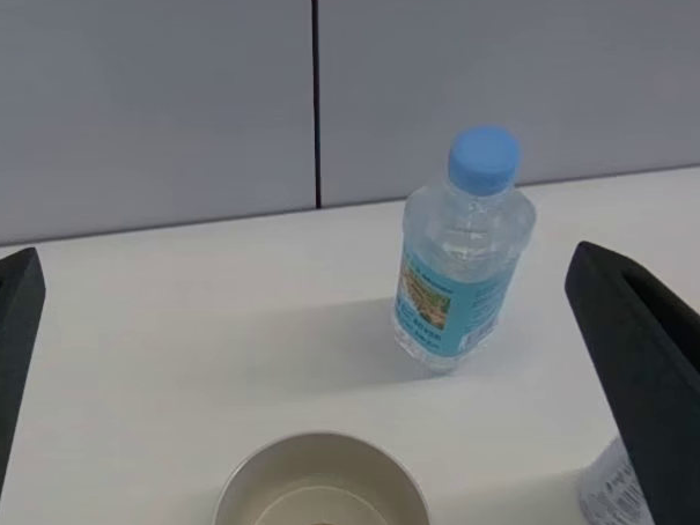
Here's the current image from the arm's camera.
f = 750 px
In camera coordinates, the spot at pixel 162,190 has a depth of 0.536 m.
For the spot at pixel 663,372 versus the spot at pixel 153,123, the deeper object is the spot at pixel 153,123.
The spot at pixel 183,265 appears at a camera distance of 0.545 m.
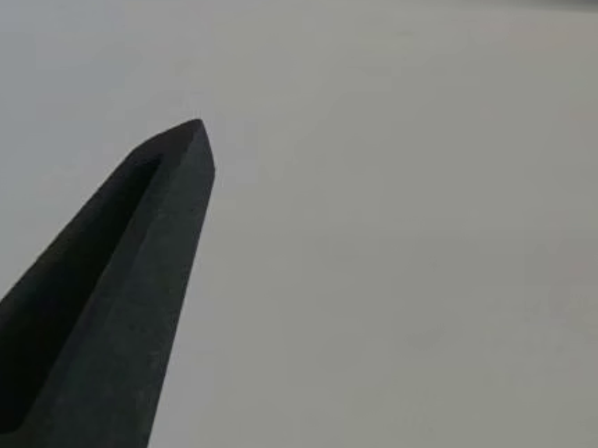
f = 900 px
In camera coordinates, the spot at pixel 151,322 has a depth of 0.104 m.
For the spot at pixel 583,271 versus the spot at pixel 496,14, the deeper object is the spot at pixel 496,14.
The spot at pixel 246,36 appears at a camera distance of 0.337 m.
